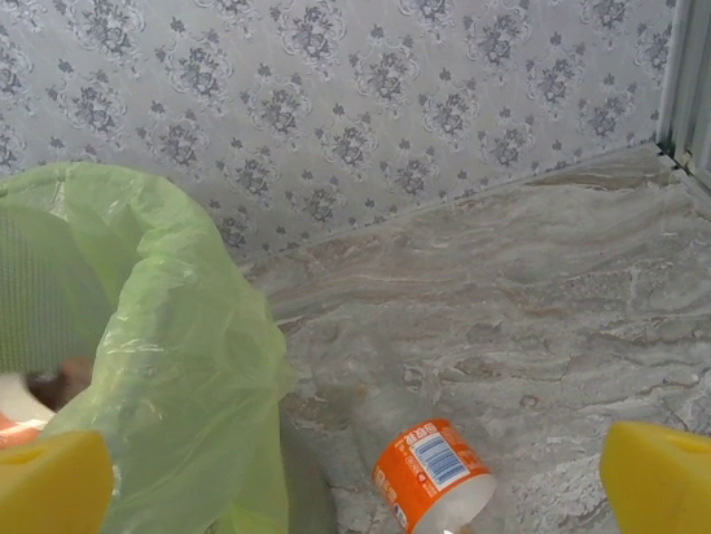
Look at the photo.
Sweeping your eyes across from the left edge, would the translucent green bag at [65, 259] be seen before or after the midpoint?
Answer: before
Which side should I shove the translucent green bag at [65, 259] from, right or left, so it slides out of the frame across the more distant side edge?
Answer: left
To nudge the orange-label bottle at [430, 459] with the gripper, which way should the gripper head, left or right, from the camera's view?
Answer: right
